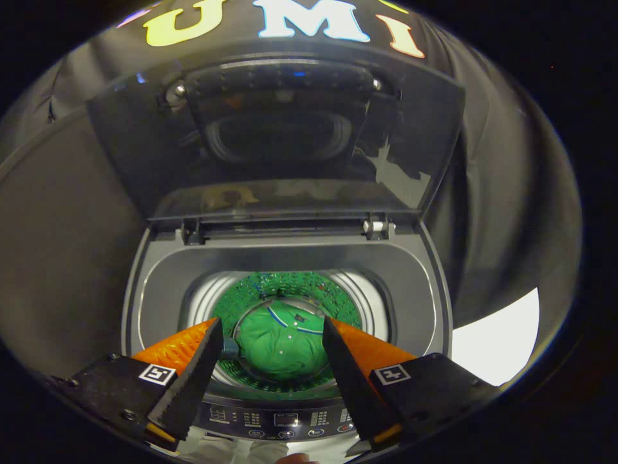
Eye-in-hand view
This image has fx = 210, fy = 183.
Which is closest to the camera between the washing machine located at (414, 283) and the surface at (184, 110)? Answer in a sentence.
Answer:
Of the washing machine located at (414, 283) and the surface at (184, 110), the shallower in depth is the surface at (184, 110).
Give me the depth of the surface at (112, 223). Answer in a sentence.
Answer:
From the viewpoint of this photo, the surface at (112, 223) is 16.4 centimetres away.
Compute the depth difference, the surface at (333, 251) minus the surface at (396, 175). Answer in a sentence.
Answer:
The range offset of the surface at (333, 251) beyond the surface at (396, 175) is 3.6 centimetres.
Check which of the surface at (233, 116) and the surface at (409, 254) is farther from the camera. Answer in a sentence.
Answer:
When the surface at (233, 116) and the surface at (409, 254) are compared by camera distance, the farther is the surface at (409, 254).
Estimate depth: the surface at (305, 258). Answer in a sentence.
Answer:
The camera depth at the surface at (305, 258) is 25.1 centimetres.
